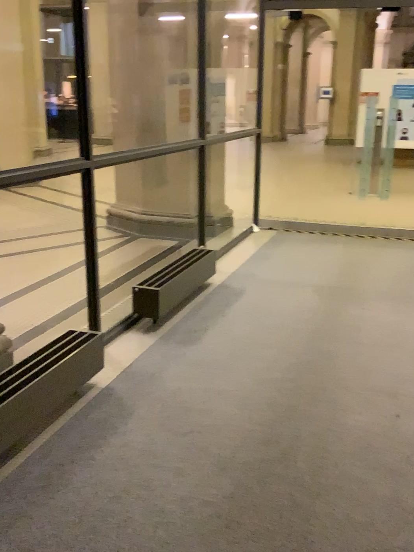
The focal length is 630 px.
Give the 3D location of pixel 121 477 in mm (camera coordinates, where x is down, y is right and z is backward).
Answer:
(831, -352, -2606)

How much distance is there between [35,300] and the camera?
187 inches

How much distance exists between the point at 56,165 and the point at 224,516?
78.2 inches

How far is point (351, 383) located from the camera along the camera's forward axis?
3426 mm

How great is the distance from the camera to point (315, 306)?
15.1ft

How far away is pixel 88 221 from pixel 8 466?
150 cm

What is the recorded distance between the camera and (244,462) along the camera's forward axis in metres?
2.70

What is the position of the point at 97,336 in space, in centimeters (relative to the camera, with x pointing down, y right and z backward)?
(33, -60, -346)

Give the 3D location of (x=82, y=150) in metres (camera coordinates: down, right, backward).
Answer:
(-0.70, -0.69, -3.50)

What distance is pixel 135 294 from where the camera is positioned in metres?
4.25

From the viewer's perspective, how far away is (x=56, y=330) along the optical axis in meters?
4.15

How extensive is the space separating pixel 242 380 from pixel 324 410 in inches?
20.8

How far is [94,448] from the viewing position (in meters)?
2.82

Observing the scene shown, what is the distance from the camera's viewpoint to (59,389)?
3.10 m

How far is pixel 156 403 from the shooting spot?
3.22 meters

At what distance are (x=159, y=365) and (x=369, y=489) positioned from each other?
1.52 meters
